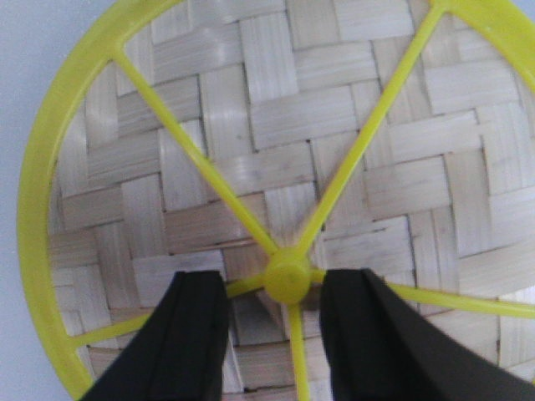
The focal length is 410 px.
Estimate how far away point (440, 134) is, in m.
0.134
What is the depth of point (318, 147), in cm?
13.3
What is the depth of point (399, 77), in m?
0.135
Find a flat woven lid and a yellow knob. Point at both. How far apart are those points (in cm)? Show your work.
Flat woven lid: at (292, 150), depth ≈ 13.4 cm
Yellow knob: at (288, 275), depth ≈ 12.2 cm
Offset in the image plane ≈ 3.8 cm
Depth offset = 13.4 − 12.2 = 1.2 cm
Straight-line distance = √(offset in the image plane² + depth offset²) = √(3.8² + 1.2²) = 4.0 cm
